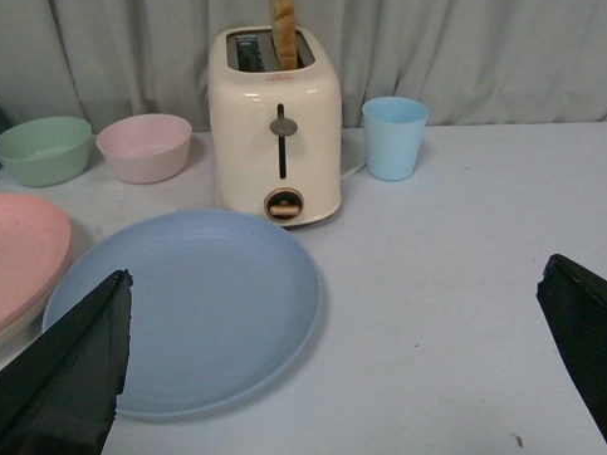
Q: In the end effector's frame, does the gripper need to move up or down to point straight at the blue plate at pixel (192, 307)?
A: down
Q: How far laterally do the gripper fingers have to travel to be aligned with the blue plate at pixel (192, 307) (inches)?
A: left by 3.2 inches
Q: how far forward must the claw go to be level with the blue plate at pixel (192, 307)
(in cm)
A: 23.8 centimetres
